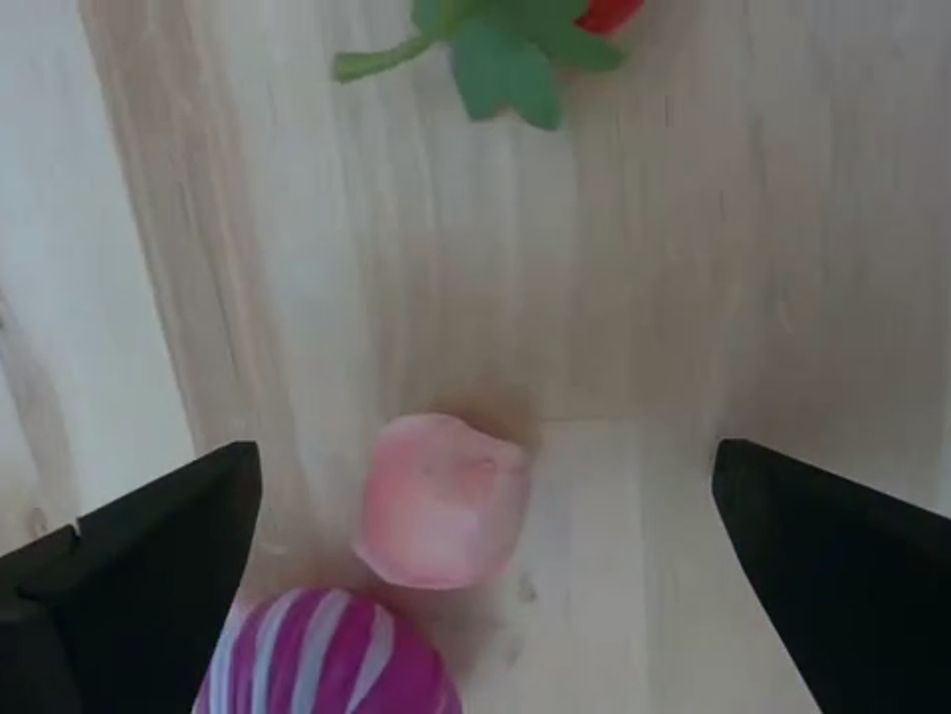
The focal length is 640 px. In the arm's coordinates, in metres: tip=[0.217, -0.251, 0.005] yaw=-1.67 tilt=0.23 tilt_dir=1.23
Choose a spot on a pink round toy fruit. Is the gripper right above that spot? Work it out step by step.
Pink round toy fruit: pixel (450, 484)
Where the gripper would land: (494, 475)
Error right in the image ≈ -0.006 m
Error up in the image ≈ 0.000 m
Image right, in the arm's axes = (cos(yaw), sin(yaw)) = (cos(-1.67), sin(-1.67)) = (-0.099, -0.995)
Image up, in the arm's axes = (-sin(yaw), cos(yaw)) = (0.995, -0.099)
Move = error right * image right + error up * image up = -0.006 * (-0.099, -0.995) + 0.000 * (0.995, -0.099) = (0.001, 0.006) m
Target = tip + move = (0.217, -0.251) + (0.001, 0.006) = (0.218, -0.245) m
Distance to move = sqrt(0.001^2 + 0.006^2) = 0.006 m
Lined up (within 0.02 m)? 0.006 < 0.02, so yes
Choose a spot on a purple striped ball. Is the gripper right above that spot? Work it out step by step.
Purple striped ball: pixel (321, 655)
Where the gripper would land: (494, 475)
Error right in the image ≈ -0.028 m
Error up in the image ≈ -0.032 m
Image right, in the arm's axes = (cos(yaw), sin(yaw)) = (cos(-1.67), sin(-1.67)) = (-0.099, -0.995)
Image up, in the arm's axes = (-sin(yaw), cos(yaw)) = (0.995, -0.099)
Move = error right * image right + error up * image up = -0.028 * (-0.099, -0.995) + (-0.032) * (0.995, -0.099) = (-0.029, 0.031) m
Target = tip + move = (0.217, -0.251) + (-0.029, 0.031) = (0.188, -0.220) m
Distance to move = sqrt((-0.029)^2 + 0.031^2) = 0.042 m
Lined up (within 0.02 m)? 0.042 >= 0.02, so no
